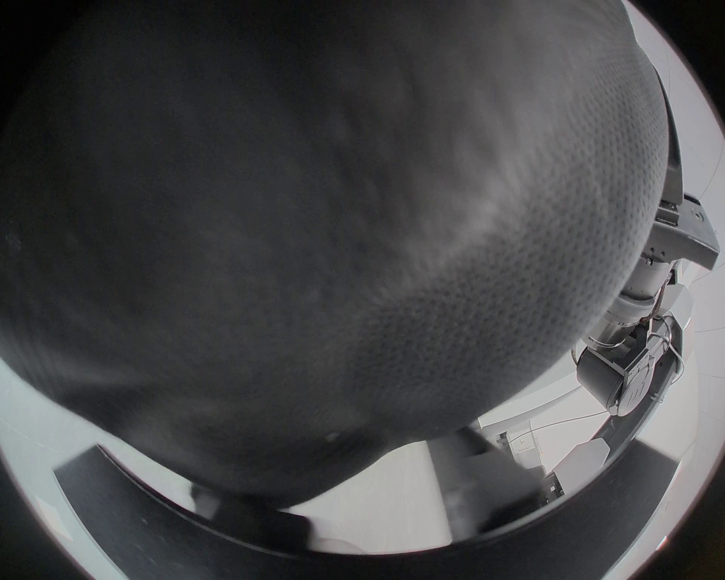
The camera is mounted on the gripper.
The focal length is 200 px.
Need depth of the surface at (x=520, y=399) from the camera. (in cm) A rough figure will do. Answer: 108
